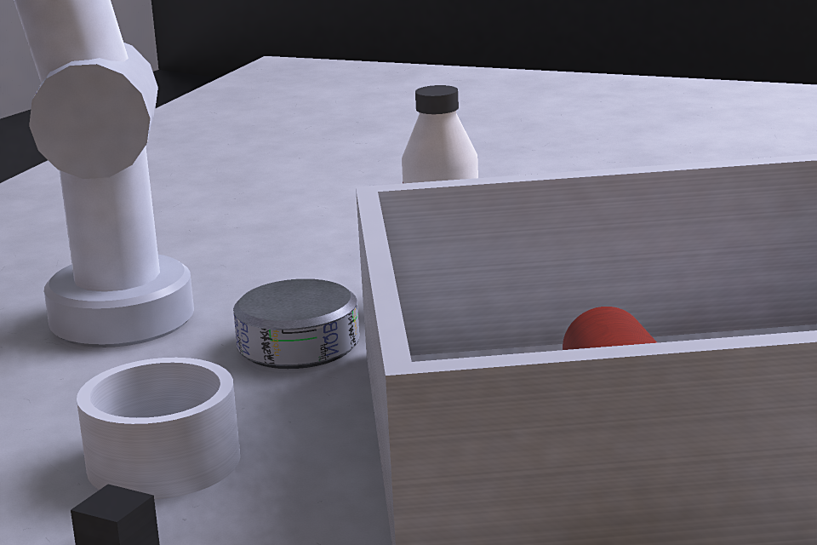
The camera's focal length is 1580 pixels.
Find which of the can at (x=296, y=324) and the spot at (x=809, y=410) lies farther from the camera. Answer: can at (x=296, y=324)
camera to the spot at (x=277, y=363) distance pls
Use cm. Digits only. Answer: 105.9
The spot at (x=271, y=272) or the spot at (x=134, y=377): which one is farther away from the camera? Answer: spot at (x=271, y=272)
I'm trying to figure out if the spot at (x=598, y=340) or the spot at (x=412, y=355) is closer to the camera. Which? Answer: spot at (x=598, y=340)
What distance separates the spot at (x=571, y=254) from the camera? Use cm. Digits only. Answer: 105.0
